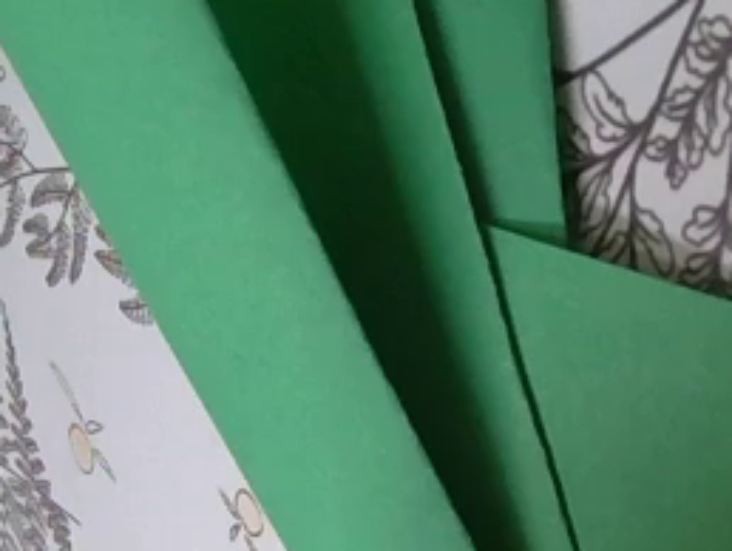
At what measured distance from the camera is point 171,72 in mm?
91

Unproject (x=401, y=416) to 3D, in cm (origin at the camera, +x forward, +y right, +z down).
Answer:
(8.4, 0.3, 1.1)

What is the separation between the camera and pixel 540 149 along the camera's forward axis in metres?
0.073

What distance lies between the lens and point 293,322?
0.298 feet

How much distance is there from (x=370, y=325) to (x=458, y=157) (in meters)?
0.017

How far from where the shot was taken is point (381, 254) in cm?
8.4

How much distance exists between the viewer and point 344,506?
0.095m

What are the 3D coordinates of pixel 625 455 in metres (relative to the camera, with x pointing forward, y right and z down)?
(0.071, 0.017, 0.012)

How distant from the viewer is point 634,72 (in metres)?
0.067

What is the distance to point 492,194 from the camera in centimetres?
7.6

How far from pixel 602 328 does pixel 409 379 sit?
0.063 feet

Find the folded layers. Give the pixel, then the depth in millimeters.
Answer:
[302,231], 86 millimeters

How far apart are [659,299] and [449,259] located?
17 millimetres

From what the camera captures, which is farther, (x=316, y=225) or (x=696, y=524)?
(x=316, y=225)

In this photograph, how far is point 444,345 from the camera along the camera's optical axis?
8.1cm
